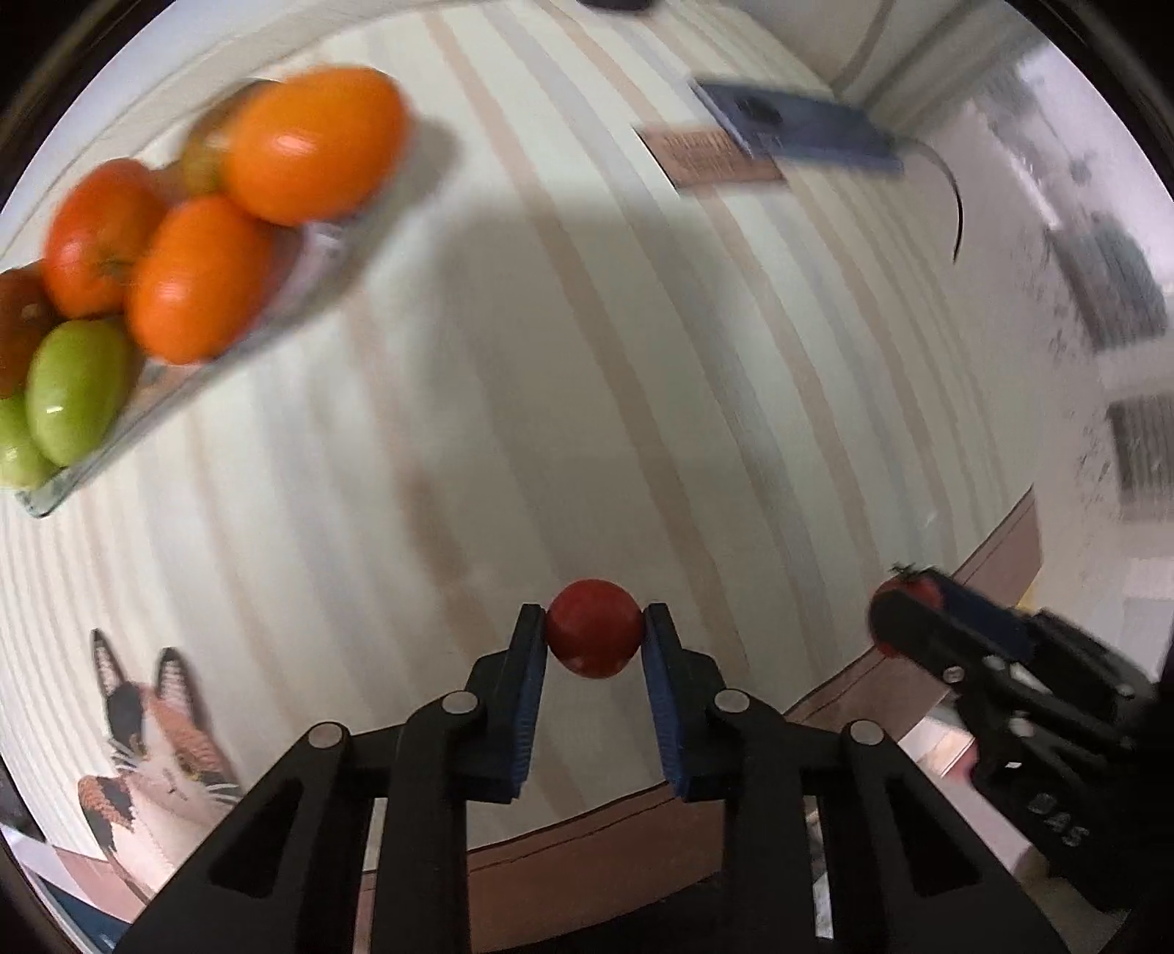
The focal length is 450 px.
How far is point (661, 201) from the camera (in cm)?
16.4
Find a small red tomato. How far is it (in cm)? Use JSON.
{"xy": [593, 637], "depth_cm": 10.7}
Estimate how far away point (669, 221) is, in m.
0.164
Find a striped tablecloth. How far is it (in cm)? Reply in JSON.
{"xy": [513, 366], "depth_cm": 15.1}
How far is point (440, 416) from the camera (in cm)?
14.6
